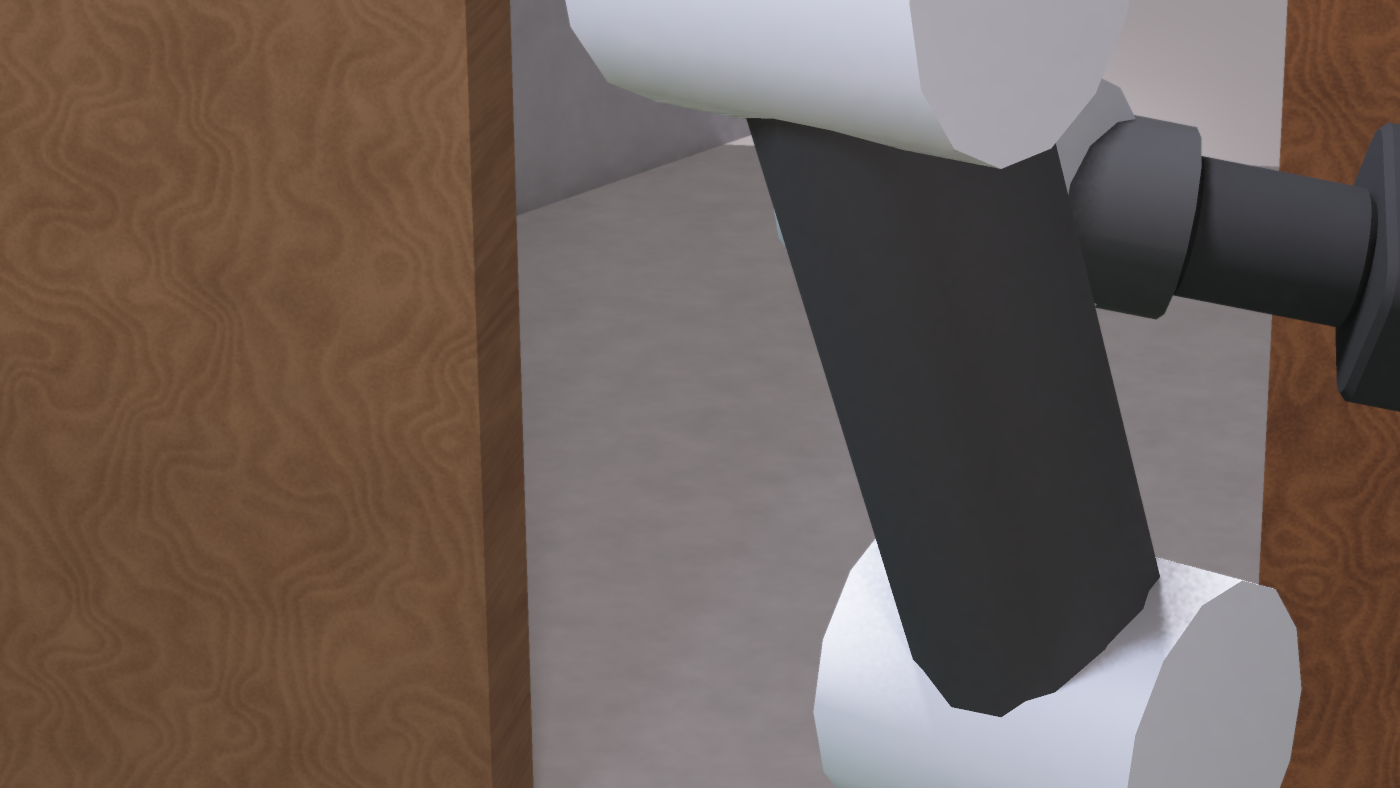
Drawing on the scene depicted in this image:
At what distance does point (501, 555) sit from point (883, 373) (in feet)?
6.398

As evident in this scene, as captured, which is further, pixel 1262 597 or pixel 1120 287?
pixel 1120 287

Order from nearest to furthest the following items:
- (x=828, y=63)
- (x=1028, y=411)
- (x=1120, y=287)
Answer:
(x=828, y=63)
(x=1028, y=411)
(x=1120, y=287)

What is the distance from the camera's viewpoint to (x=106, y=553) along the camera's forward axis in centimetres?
264.5

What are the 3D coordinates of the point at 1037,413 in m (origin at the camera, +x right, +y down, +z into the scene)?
(0.071, 0.004, 0.710)

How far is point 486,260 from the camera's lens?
254.2cm

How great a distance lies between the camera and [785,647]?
3.219 metres

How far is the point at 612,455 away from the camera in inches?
146.28

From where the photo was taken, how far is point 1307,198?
103.4 cm

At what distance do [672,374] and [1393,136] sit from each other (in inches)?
115.40

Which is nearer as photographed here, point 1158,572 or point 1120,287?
point 1158,572

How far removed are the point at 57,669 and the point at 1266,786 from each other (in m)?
2.003

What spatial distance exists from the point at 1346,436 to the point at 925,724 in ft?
6.183

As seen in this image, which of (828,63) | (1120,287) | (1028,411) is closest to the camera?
(828,63)

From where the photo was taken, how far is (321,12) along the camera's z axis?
96.92 inches

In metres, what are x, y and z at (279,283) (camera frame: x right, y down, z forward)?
(-0.318, -0.084, 2.540)

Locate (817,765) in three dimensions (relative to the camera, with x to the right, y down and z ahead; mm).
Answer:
(104, 329, 2976)

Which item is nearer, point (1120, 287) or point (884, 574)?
point (884, 574)

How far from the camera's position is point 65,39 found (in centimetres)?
250.6

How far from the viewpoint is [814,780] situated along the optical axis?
2948 mm

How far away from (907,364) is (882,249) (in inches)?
1.19

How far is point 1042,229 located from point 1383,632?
2029 mm

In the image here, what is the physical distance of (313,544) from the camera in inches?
102.69
